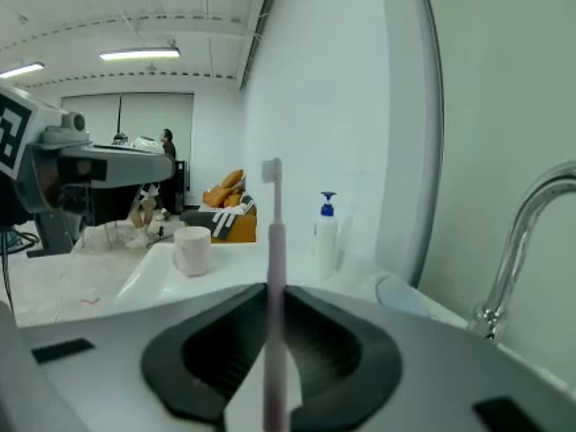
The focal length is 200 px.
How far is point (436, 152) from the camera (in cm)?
41.0
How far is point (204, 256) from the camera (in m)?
0.418
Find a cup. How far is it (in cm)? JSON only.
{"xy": [190, 249], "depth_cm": 39.4}
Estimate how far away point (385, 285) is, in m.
0.255
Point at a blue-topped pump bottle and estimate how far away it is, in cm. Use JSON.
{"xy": [324, 229], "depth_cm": 42.8}
